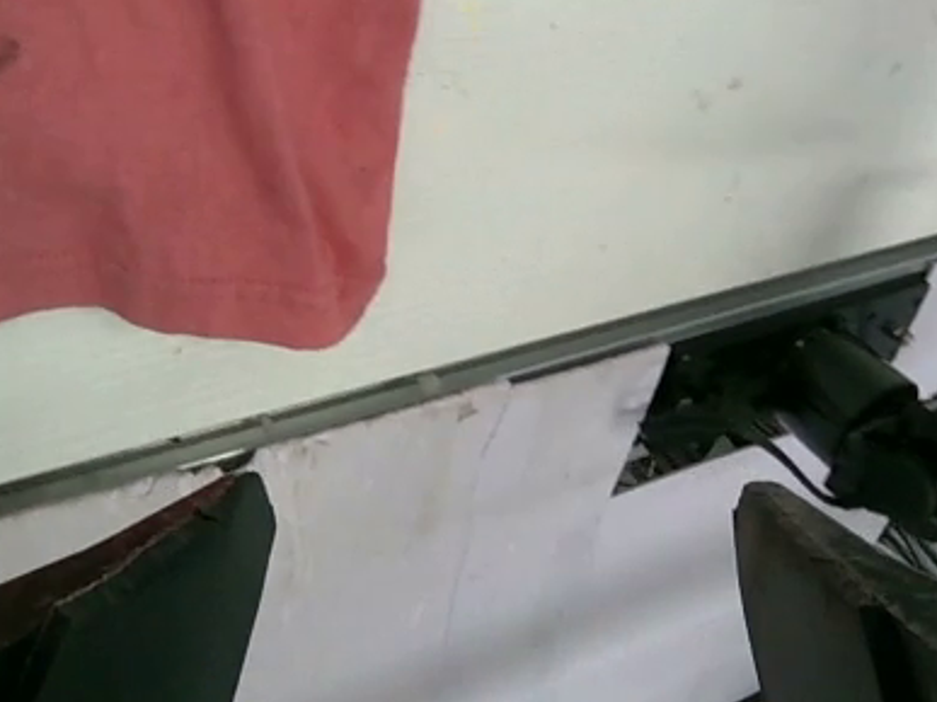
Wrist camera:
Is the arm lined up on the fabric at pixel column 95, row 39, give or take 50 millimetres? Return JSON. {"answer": false}
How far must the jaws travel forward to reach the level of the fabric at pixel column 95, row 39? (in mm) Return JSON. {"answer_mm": 122}
